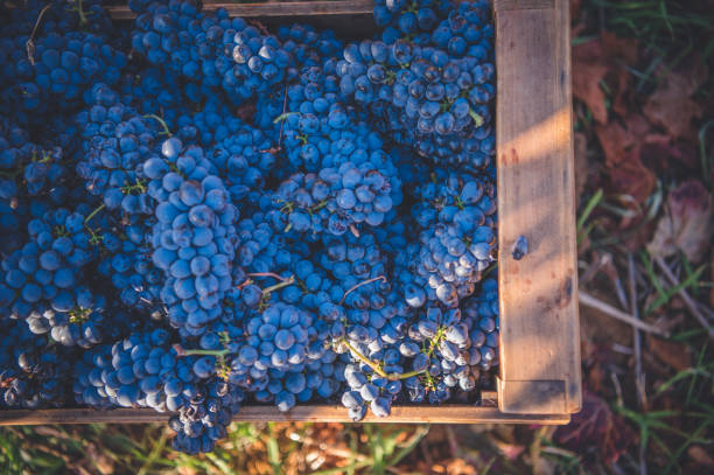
the small twig at (637,337) physical width (inches):
0.3
the small twig at (637,337) → the grape bunch at (190,233) length (inches):
17.1
the fallen leaf on ground at (602,70) depth (from camera) (inches):
21.9
viewer distance to the small twig at (637,337) (inches):
21.9
object length the small twig at (637,337) (inches):
5.7
